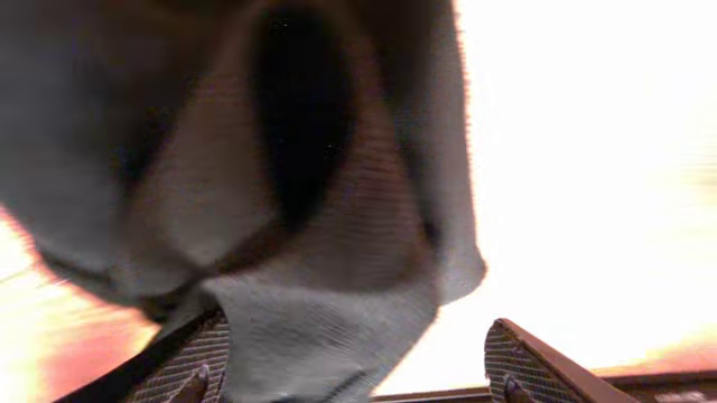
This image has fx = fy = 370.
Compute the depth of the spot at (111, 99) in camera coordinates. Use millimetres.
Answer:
135 millimetres
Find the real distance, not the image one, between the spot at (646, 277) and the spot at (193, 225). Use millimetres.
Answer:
283 millimetres
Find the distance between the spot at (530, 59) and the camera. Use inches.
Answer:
6 inches
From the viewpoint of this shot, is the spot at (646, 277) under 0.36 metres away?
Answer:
yes
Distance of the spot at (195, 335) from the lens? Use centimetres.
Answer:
8 centimetres
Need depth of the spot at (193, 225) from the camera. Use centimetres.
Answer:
14 centimetres
